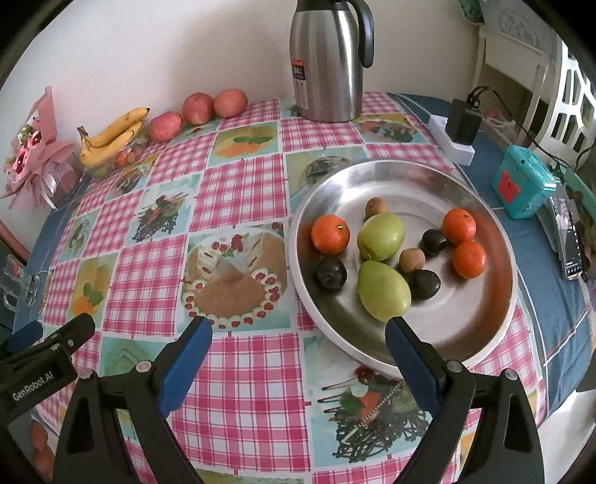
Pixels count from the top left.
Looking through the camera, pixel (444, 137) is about 28 cm away.
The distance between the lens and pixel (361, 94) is 33 cm.
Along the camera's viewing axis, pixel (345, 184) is 24 cm out.
